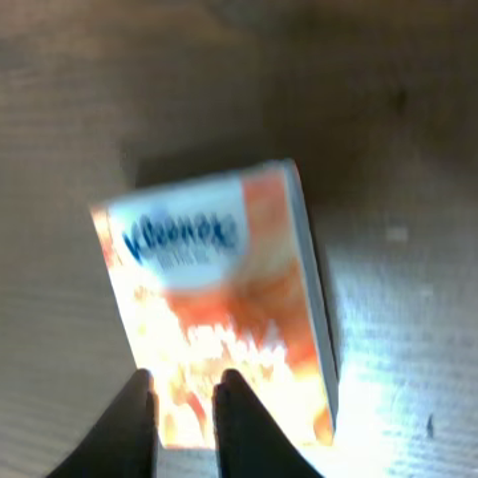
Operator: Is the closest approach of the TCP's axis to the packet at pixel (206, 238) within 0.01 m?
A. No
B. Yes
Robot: A
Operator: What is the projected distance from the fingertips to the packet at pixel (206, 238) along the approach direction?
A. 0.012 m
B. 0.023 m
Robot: B
